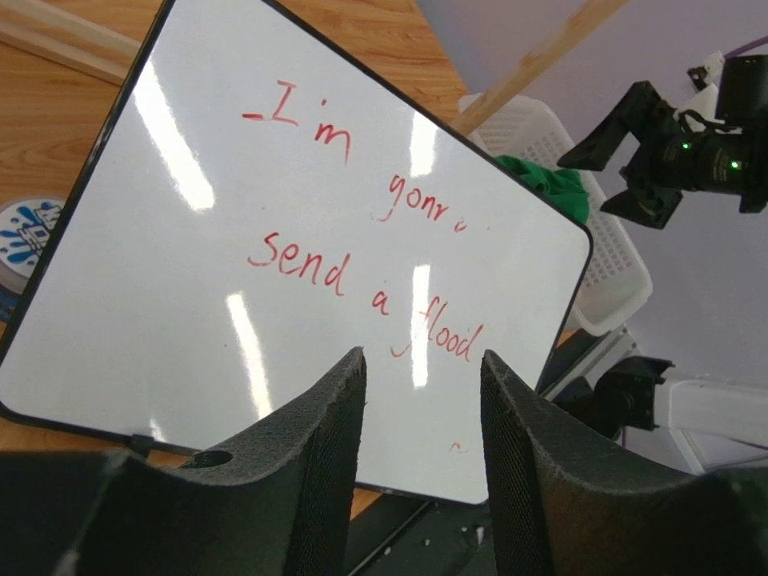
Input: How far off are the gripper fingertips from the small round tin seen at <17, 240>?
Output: approximately 28.8 centimetres
